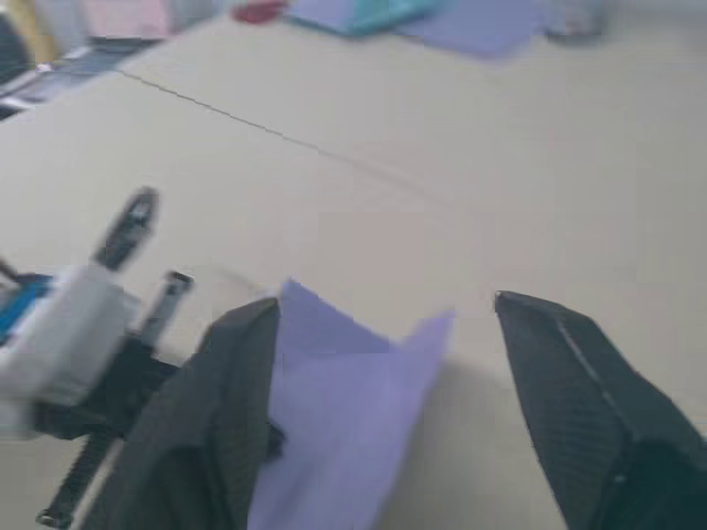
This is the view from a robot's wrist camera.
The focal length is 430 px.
### Estimate the camera's range to the sheet at pixel (x=354, y=409). Roughly is fine. Spell it out.
Twenty-two centimetres.

### Tell me how far into the scene pixel (x=571, y=483) sits, measured from the camera. Roughly is fine. Spell it out.
Seven centimetres.

### From the camera, how far is pixel (x=568, y=505)? Roughly is fine. Spell it out.
Seven centimetres.

